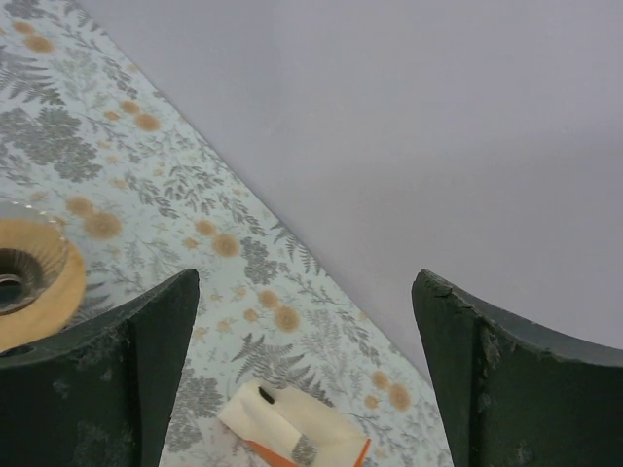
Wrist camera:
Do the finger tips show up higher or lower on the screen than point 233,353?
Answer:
Higher.
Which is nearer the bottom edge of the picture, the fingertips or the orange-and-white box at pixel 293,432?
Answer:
The orange-and-white box at pixel 293,432.
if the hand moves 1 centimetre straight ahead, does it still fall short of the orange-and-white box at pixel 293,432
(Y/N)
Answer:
Y.
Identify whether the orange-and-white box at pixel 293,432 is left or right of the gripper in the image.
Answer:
left
